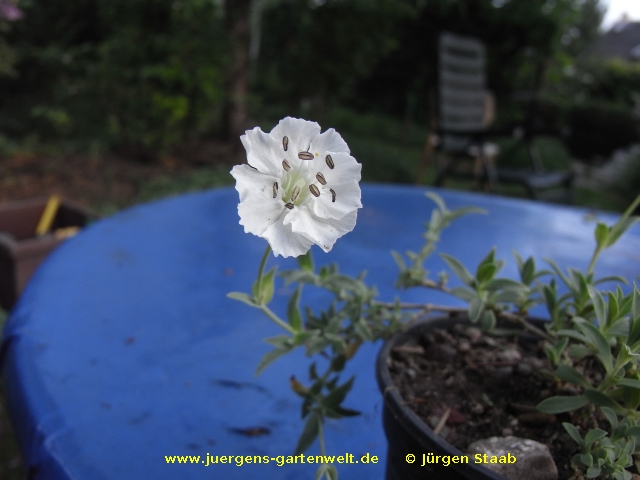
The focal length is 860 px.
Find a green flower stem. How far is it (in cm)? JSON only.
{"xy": [321, 439], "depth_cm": 19.3}
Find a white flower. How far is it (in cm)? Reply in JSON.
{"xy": [297, 186], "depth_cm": 17.4}
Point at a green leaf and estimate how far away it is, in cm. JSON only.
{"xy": [598, 344], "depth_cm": 17.5}
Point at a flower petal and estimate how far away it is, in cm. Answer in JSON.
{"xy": [320, 226], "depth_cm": 16.9}
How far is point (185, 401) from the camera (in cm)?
24.3
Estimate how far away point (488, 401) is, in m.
0.197
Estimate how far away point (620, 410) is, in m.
0.173
